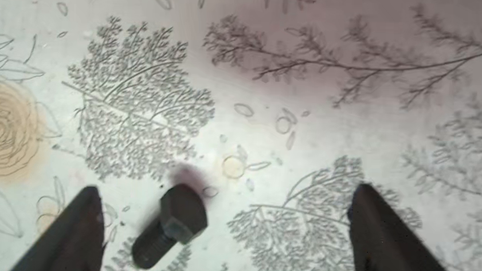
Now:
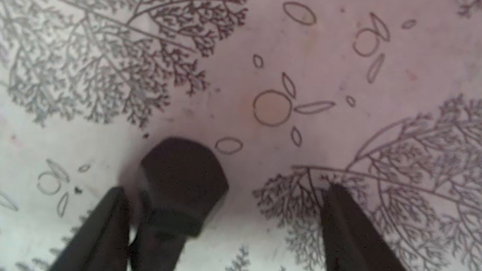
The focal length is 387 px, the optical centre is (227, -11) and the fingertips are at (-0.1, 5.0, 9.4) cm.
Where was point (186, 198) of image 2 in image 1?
[184, 219]
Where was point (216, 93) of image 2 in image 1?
[201, 159]
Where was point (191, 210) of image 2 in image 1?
[184, 226]
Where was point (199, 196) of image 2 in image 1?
[192, 219]
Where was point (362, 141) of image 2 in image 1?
[290, 187]
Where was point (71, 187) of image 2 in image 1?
[118, 221]
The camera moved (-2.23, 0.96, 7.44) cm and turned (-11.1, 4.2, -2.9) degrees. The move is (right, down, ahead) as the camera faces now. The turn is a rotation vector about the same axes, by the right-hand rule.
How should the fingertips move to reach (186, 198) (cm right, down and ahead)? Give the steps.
Match in image 1: (184, 219)
Lens distortion: small, but non-square pixels can throw off triangulation
Depth by eye ≈ 7.9 cm
Right of the camera ≈ -0.8 cm
Down from the camera ≈ 4.0 cm
From the fingertips = (right, down, depth) - fingertips = (-0.8, 4.0, 7.9) - (-0.1, 5.0, 9.4) = (-0.7, -1.0, -1.5) cm
Would the fingertips close on that exact spot? maybe
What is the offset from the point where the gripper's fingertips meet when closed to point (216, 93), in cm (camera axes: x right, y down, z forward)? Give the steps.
Match in image 1: (201, 159)
Lens distortion: small
Without the rotation = (201, 159) rotated by (11.1, -4.2, 2.9) degrees = (168, 74)
Disparity in x = 168 - 216 = -48 px
Pixels from centre = 168 - 227 = -59 px
Depth = (focal length * move right - pixels from centre * move ahead) / disparity = (387 * (-2.23) - (-59) * 7.44) / (-48) = (-863.01 - (-438.96)) / (-48) = -424.05 / (-48) = 8.8 cm
Right of the camera ≈ -0.2 cm
Down from the camera ≈ 2.2 cm
From the fingertips = (right, down, depth) - fingertips = (-0.2, 2.2, 8.8) - (-0.1, 5.0, 9.4) = (-0.1, -2.8, -0.6) cm
Would the fingertips close on that exact spot? no
